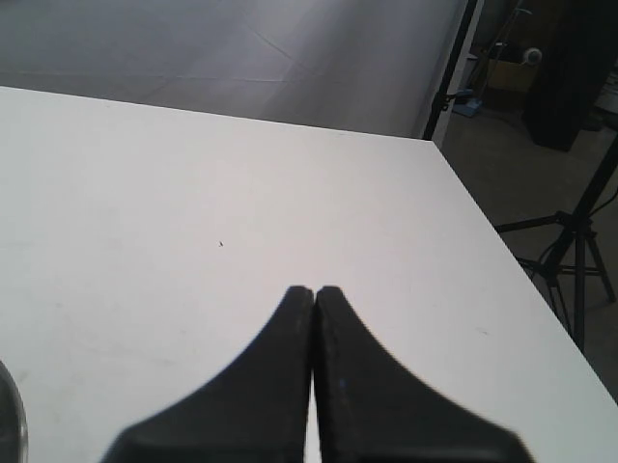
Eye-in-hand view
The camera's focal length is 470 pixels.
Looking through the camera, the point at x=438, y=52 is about 1110 mm away.
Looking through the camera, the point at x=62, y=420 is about 273 mm away.
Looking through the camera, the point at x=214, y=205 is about 477 mm away.
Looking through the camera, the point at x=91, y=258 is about 385 mm away.
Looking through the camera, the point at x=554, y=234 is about 2088 mm away.
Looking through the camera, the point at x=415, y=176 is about 614 mm away.
